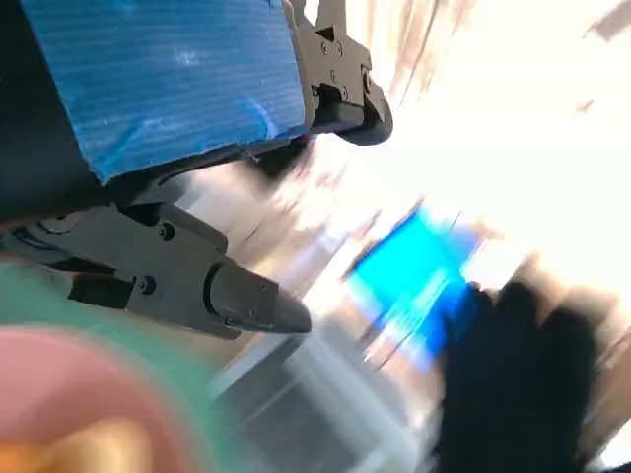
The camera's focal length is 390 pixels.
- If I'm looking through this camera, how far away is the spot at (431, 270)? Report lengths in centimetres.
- I'd estimate 118.8 cm.
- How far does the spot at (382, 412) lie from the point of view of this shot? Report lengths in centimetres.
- 107.7 cm, roughly.
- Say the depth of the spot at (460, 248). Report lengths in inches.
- Estimated at 46.8 in.
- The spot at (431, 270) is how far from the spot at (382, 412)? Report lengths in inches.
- Roughly 17.3 in in a straight line.
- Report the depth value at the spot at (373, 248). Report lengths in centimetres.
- Roughly 115.3 cm.
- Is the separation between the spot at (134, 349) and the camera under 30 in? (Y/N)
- Y
